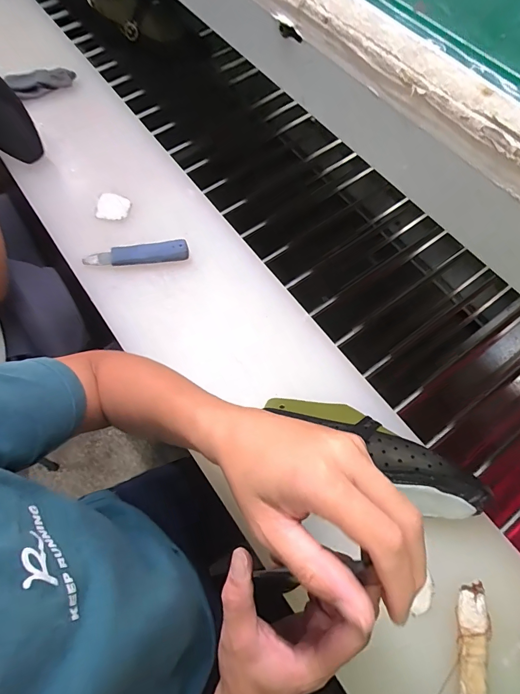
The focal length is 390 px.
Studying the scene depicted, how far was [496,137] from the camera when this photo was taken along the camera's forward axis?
240mm

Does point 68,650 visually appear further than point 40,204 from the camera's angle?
No

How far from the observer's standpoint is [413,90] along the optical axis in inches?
10.42

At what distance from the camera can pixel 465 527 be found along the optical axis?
423 mm

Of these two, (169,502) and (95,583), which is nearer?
(95,583)

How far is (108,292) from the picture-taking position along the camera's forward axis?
0.572 metres

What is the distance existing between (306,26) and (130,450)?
3.737 ft

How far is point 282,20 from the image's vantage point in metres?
0.328

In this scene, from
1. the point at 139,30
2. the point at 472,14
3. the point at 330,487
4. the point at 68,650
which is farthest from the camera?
the point at 139,30

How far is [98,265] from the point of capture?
583mm

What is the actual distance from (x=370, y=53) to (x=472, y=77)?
0.073 m

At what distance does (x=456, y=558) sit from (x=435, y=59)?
46.3cm

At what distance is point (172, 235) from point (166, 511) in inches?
17.23

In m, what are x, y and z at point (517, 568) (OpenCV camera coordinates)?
(0.278, 0.238, 0.416)

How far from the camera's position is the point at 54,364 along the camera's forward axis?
1.251 ft

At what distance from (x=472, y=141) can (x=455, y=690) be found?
49.0 cm

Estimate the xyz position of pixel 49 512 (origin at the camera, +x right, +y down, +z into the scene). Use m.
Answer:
(-0.176, 0.138, 0.322)

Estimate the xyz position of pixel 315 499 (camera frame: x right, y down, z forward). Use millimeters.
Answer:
(30, 82, 208)

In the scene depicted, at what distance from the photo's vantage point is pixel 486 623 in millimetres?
395

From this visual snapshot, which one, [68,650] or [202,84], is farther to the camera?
[202,84]

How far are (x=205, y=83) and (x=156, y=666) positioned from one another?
1001mm

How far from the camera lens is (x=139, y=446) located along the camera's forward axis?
1198 millimetres

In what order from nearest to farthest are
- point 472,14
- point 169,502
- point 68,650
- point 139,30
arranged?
1. point 68,650
2. point 472,14
3. point 169,502
4. point 139,30
